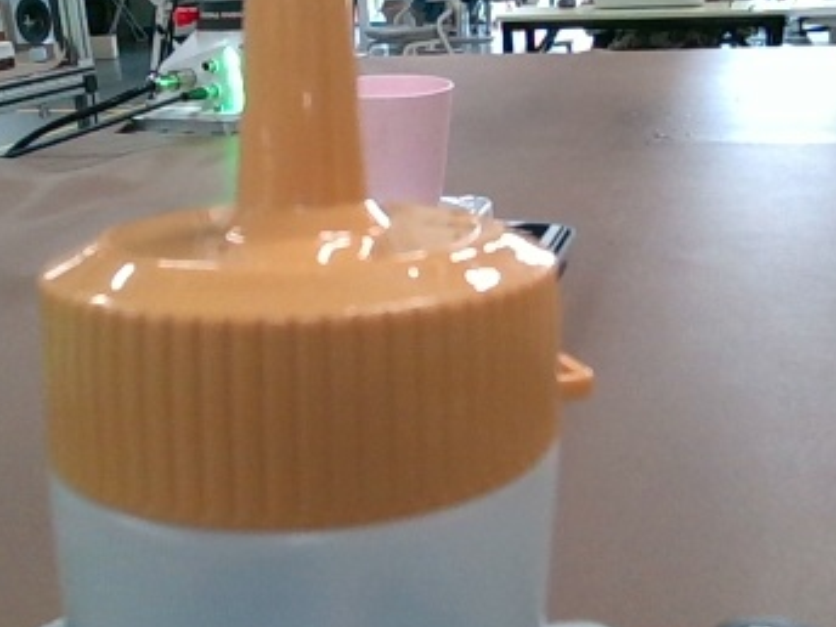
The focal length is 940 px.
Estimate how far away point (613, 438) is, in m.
0.383
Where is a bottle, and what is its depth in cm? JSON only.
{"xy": [300, 445], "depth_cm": 7.9}
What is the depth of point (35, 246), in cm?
68.8
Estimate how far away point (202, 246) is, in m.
0.091
